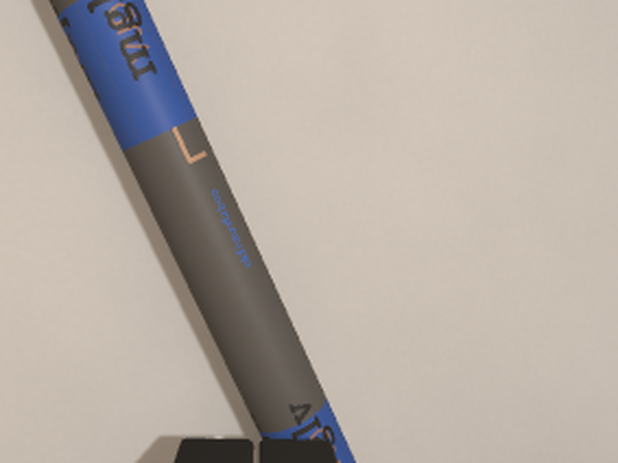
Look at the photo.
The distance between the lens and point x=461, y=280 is 4.9 inches.
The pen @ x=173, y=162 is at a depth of 3.8 inches.
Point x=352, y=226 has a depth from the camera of 4.6 inches.
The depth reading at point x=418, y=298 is 4.8 inches.
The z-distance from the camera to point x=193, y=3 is 4.2 inches.
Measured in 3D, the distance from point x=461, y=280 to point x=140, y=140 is 2.2 inches.
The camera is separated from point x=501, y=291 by 5.0 inches.
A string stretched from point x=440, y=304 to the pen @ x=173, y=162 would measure 2.0 inches.
